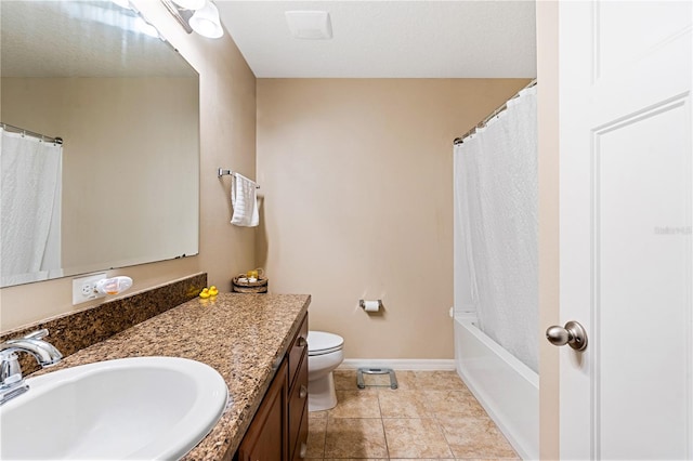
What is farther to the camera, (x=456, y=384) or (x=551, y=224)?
(x=456, y=384)

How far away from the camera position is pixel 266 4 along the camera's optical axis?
1.79m

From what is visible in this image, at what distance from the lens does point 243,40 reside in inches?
83.0

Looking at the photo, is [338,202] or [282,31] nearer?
[282,31]

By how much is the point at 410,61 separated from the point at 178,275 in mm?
2114

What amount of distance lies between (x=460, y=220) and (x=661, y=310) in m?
2.01

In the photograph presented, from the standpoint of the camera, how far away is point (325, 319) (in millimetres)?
2605

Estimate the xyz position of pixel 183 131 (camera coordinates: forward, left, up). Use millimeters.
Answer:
(1472, 756, 460)

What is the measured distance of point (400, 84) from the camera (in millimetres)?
2609

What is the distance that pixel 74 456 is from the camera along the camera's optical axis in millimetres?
609

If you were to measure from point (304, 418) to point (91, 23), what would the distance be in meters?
1.70

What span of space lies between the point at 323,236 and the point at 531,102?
1.67 m

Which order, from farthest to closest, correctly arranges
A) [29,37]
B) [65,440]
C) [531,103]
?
1. [531,103]
2. [29,37]
3. [65,440]

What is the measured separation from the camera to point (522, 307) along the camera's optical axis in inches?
66.4

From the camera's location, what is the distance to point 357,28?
1.97 meters

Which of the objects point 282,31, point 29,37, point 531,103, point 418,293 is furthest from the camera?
point 418,293

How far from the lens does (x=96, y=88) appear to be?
99 centimetres

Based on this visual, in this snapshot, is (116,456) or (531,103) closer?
(116,456)

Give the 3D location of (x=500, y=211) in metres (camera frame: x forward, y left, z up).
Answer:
(1.87, -0.91, 0.11)

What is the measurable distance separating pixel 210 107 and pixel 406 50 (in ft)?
4.52

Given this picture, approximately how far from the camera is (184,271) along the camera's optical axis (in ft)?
4.88

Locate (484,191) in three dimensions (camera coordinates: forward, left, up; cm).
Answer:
(206, -90, 26)

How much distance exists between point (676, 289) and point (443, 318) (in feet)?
7.21
